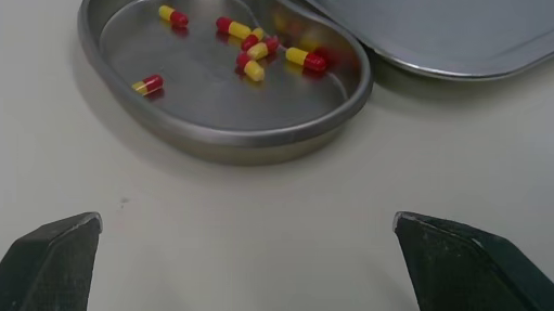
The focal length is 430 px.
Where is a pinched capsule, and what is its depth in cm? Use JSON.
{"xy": [311, 61], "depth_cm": 21.5}
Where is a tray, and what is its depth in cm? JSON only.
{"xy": [222, 117], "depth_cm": 19.8}
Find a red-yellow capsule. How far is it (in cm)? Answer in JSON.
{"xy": [253, 70], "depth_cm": 21.2}
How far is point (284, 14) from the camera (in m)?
0.233
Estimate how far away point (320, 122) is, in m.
0.164
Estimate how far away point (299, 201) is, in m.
0.165
